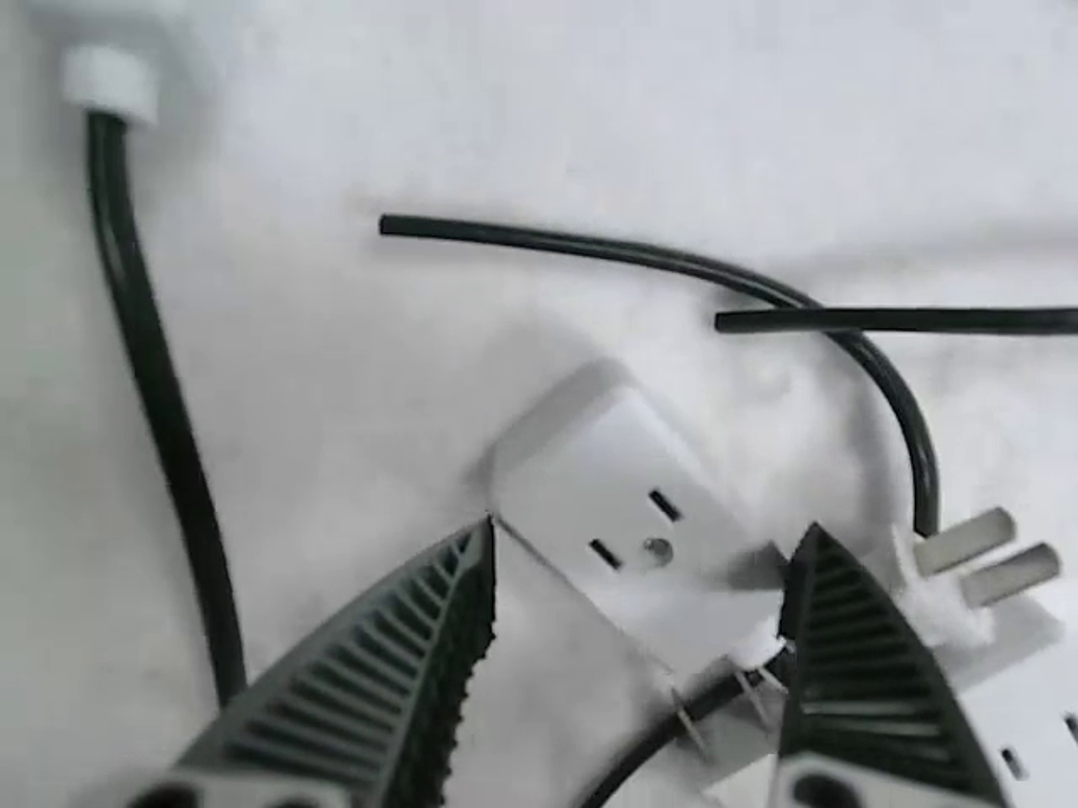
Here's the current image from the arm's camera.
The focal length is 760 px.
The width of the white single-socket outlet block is 2.9 centimetres.
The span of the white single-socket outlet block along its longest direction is 5.5 centimetres.
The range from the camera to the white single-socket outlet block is 12.2 centimetres.
